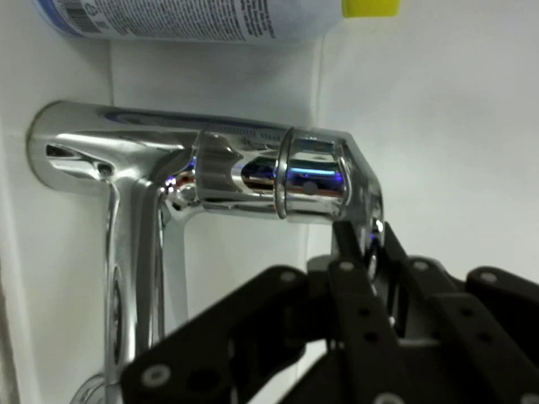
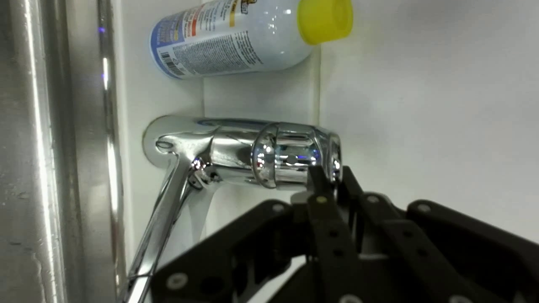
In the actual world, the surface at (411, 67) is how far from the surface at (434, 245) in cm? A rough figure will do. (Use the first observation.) 13
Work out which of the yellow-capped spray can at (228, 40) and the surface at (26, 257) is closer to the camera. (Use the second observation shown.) yellow-capped spray can at (228, 40)
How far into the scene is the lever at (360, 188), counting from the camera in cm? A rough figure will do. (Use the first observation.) 22
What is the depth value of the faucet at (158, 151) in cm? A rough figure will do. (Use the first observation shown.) 25
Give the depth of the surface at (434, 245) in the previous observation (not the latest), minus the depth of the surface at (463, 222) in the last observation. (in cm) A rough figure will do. 20
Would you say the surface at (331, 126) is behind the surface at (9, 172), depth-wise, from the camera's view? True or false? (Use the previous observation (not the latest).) true
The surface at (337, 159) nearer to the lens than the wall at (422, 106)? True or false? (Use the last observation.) true
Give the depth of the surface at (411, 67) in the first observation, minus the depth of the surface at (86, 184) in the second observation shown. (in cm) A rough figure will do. -7
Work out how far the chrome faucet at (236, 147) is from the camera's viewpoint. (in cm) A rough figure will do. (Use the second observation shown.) 25
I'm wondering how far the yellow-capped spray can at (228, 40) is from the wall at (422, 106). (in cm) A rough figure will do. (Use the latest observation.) 17
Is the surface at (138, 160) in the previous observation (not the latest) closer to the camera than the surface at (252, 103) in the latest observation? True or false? true
